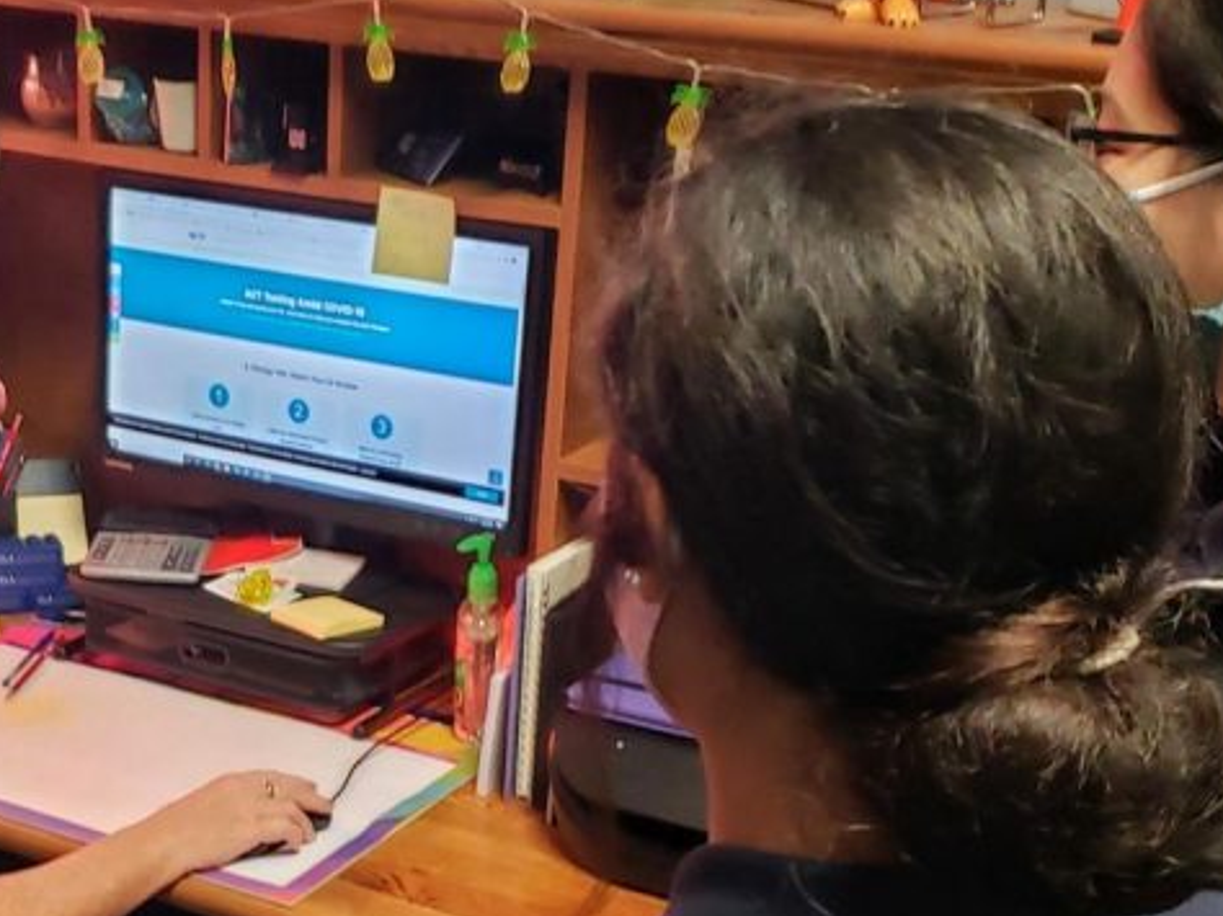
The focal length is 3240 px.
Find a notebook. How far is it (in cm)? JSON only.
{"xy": [540, 654], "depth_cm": 299.6}
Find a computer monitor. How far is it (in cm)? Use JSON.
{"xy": [326, 365], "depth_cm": 325.7}
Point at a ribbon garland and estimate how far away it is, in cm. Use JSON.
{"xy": [375, 24], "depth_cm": 290.9}
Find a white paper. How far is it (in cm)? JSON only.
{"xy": [148, 749], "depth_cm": 310.8}
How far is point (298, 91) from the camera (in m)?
3.133
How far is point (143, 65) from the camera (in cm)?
319.2
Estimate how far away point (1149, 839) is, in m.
1.869
